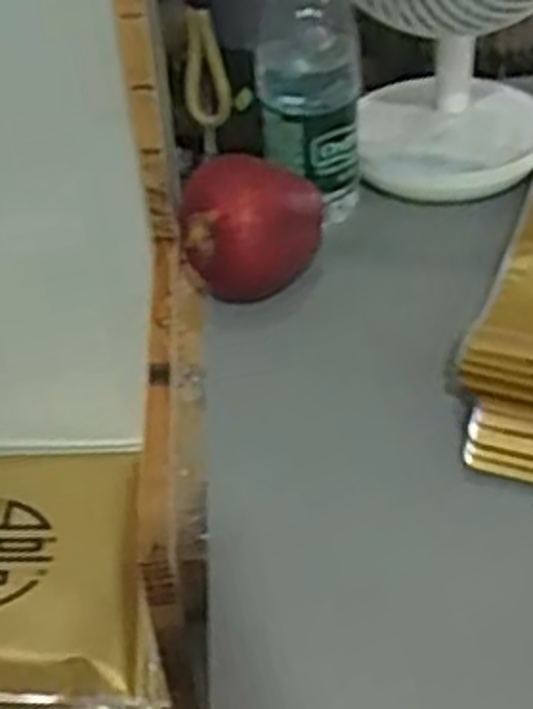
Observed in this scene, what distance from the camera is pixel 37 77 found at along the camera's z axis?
1066 mm

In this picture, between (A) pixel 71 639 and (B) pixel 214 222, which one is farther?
(A) pixel 71 639

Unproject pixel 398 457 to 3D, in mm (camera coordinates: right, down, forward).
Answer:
(66, 52, 534)

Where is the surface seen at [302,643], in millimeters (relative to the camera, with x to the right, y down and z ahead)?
(17, 132, 482)

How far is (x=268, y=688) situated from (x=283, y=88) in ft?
1.166

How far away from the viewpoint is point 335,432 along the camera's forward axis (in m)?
0.550

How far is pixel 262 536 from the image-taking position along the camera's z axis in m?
0.512

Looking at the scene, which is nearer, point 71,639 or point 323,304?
point 323,304

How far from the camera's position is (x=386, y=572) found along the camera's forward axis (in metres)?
0.499

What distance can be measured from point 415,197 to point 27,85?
542 millimetres

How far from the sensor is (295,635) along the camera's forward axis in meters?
0.484

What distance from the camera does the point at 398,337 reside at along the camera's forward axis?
23.43 inches

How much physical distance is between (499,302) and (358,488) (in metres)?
0.136

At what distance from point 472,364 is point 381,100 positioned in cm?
30.3

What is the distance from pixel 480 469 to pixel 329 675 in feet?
0.399

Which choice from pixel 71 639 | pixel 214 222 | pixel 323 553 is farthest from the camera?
pixel 71 639

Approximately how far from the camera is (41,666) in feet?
2.237

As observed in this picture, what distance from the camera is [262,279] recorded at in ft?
2.088

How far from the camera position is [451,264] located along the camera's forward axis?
643 mm

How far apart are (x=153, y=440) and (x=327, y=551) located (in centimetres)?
11.6

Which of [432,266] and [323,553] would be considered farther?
[432,266]

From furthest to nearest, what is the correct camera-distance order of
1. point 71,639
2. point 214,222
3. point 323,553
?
point 71,639 > point 214,222 > point 323,553

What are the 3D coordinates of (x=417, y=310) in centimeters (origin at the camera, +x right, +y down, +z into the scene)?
(8.5, -2.4, 61.1)
